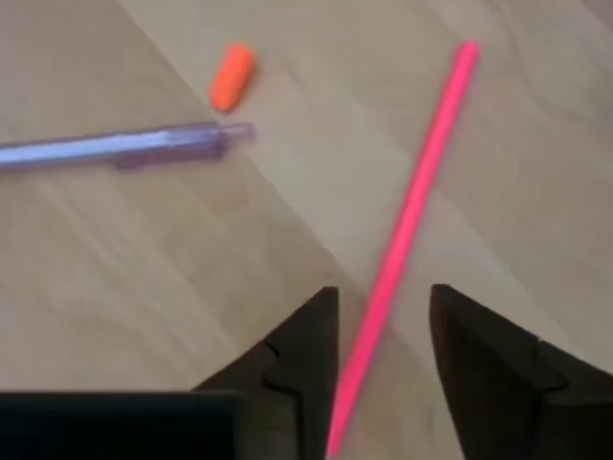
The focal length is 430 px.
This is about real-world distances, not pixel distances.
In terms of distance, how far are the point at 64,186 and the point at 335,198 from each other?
10.6 centimetres

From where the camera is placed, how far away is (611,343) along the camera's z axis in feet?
0.480

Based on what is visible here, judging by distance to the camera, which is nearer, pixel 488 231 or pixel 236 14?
pixel 488 231

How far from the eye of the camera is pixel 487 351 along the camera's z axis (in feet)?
0.230

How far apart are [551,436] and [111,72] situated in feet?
0.623

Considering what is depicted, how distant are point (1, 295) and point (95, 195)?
0.052 metres

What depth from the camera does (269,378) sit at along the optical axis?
0.062m

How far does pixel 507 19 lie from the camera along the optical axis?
164 mm

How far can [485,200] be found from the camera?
6.19 inches

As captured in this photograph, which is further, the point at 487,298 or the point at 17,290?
the point at 17,290

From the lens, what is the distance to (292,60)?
17.2 cm

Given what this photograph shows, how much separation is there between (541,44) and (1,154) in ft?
0.705

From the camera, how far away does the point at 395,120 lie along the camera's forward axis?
16.5cm

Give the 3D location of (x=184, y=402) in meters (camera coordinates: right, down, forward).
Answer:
(-0.010, 0.014, 0.036)

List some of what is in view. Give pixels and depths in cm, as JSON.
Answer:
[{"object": "pink pencil", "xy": [413, 206], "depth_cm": 15.9}, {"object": "table", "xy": [607, 227], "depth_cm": 15.1}]

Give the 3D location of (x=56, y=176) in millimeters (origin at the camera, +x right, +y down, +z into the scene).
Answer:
(-98, -21, 177)

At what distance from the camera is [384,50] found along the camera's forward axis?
16.8 centimetres
